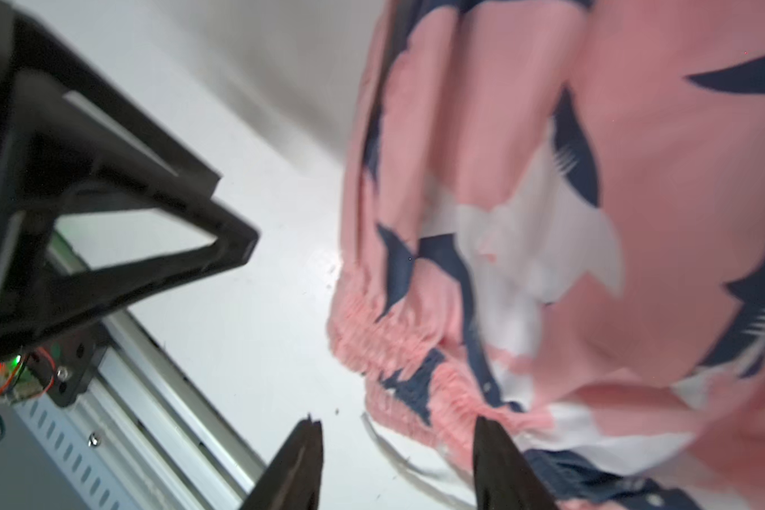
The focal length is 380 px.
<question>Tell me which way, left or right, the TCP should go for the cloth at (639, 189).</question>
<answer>Hmm, right.</answer>
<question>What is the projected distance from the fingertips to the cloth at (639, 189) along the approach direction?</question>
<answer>I'd say 0.07 metres.</answer>
